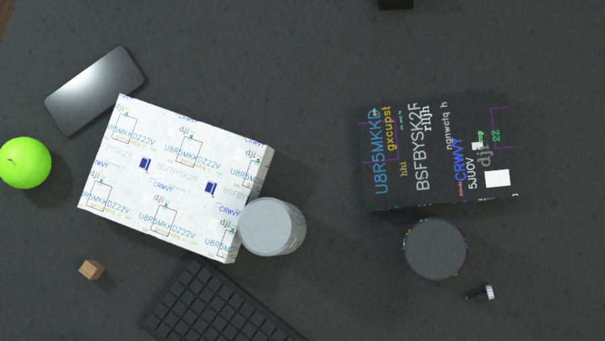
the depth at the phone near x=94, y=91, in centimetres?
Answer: Around 109.6 cm.
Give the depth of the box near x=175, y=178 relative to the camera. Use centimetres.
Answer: Around 101.4 cm.
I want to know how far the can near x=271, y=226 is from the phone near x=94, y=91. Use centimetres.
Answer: Around 36.1 cm.
